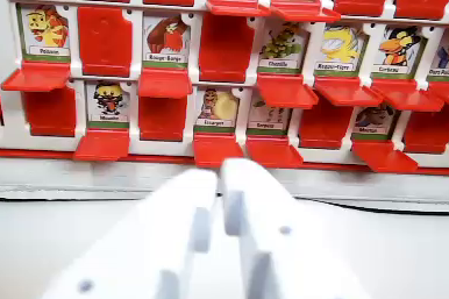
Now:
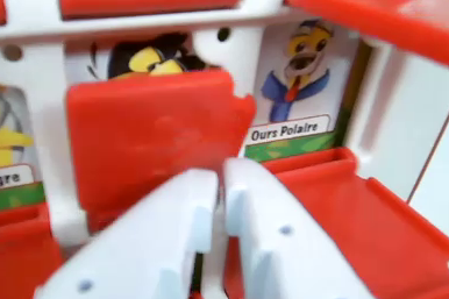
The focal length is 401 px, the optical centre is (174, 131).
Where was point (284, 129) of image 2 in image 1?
[443, 71]
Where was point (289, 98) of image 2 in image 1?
[447, 58]
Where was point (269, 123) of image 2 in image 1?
[437, 68]
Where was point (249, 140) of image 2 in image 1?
[427, 73]
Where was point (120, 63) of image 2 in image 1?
[394, 34]
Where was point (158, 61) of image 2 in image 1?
[406, 35]
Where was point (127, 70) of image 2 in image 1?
[395, 37]
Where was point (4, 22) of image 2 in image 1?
[378, 16]
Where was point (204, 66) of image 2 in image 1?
[419, 40]
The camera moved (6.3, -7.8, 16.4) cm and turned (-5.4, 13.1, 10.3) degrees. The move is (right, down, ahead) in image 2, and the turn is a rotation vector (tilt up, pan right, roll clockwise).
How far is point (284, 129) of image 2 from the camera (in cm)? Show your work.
In image 1: (443, 71)
Lens distortion: small
Without the rotation = (443, 71) rotated by (5.4, -13.1, -10.3) degrees = (314, 5)
Shift in y = 5 − 129 = -124 px
Pixels from centre = 5 − 131 = -126 px
Depth = (focal length × move down − pixels from centre × move ahead) ÷ shift = (401 × (-7.8) − (-126) × 16.4) ÷ (-124) = (-3127.8 − (-2066.4)) ÷ (-124) = -1061.4 ÷ (-124) = 8.6 cm
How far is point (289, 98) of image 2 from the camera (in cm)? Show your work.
In image 1: (447, 58)
Lens distortion: small
Without the rotation = (447, 58) rotated by (5.4, -13.1, -10.3) degrees = (316, -7)
Shift in y = -7 − 98 = -105 px
Pixels from centre = -7 − 131 = -138 px
Depth = (focal length × move down − pixels from centre × move ahead) ÷ shift = (401 × (-7.8) − (-138) × 16.4) ÷ (-105) = (-3127.8 − (-2263.2)) ÷ (-105) = -864.6 ÷ (-105) = 8.2 cm
